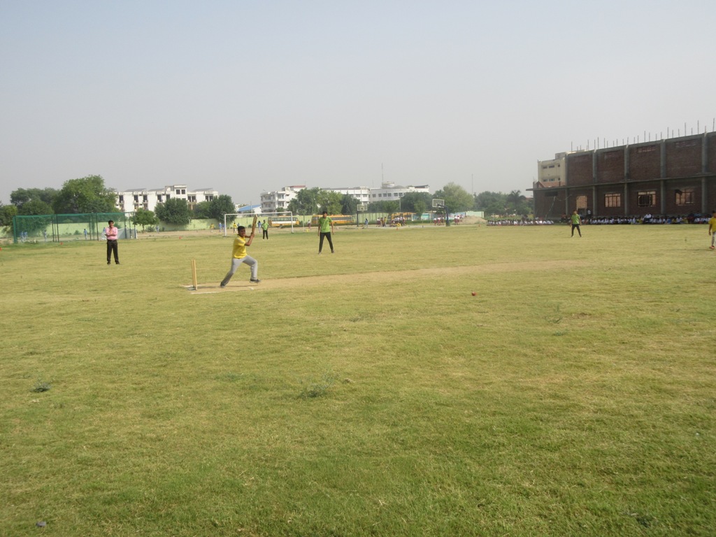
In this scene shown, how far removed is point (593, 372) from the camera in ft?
23.5

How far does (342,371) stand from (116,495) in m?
3.54

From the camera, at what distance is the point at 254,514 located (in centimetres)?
415

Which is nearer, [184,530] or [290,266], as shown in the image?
[184,530]

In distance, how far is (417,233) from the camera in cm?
5722

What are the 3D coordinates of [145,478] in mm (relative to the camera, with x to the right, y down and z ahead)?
(-1658, 1642, 4723)

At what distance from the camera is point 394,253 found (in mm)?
29344

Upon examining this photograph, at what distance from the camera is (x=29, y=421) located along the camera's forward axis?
20.0ft

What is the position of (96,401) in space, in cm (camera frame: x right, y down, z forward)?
(-289, 148, 670)

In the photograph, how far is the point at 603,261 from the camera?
839 inches

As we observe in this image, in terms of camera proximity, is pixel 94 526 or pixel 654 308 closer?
pixel 94 526

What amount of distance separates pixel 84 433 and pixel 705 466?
5347mm

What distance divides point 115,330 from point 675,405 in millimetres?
9052

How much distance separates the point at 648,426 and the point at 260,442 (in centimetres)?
346

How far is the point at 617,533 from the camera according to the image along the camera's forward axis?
3.77 m

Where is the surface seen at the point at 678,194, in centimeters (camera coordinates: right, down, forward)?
(3278, -754, 6178)

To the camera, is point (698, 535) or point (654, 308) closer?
point (698, 535)

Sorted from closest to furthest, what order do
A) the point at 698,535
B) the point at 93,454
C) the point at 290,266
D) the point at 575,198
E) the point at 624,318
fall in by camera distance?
the point at 698,535, the point at 93,454, the point at 624,318, the point at 290,266, the point at 575,198

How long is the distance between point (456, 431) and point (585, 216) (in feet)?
236

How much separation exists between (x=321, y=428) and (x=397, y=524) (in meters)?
1.79

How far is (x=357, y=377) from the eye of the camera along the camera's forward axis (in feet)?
23.9

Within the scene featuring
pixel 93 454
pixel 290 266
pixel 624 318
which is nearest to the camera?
pixel 93 454

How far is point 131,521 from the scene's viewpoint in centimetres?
412
